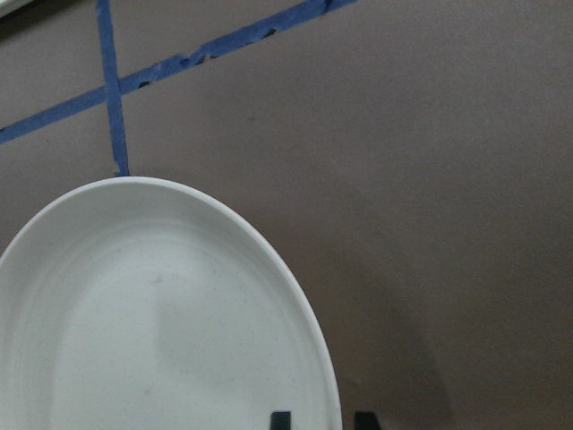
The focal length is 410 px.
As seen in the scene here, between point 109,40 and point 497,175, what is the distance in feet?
0.702

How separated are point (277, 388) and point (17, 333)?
15.0cm

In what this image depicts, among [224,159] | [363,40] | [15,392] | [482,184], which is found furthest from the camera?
[15,392]

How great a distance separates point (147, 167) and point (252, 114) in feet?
0.212

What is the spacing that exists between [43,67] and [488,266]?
26.9 cm

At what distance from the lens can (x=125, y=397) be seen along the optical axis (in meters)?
0.207

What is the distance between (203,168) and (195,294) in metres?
0.061

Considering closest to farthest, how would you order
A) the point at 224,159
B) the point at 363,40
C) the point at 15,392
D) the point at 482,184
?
the point at 482,184, the point at 363,40, the point at 224,159, the point at 15,392

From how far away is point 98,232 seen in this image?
212 millimetres

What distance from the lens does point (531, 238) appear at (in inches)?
5.97

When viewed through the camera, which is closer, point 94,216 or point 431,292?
point 431,292

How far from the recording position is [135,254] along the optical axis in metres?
0.211

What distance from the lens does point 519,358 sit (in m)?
0.150

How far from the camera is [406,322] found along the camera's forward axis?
0.540 feet

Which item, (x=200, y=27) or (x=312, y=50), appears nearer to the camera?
(x=312, y=50)

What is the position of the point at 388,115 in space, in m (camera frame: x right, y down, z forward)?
(0.042, -0.042, 0.175)

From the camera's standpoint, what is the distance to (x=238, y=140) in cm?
19.9

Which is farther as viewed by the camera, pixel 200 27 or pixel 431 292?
pixel 200 27

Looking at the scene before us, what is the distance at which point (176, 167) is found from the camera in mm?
211

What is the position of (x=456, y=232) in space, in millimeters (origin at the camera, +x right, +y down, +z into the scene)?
(66, 7, 161)

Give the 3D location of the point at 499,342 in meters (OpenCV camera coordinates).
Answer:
(0.078, 0.048, 0.153)

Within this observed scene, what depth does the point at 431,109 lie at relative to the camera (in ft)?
0.552

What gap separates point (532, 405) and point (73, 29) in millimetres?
296
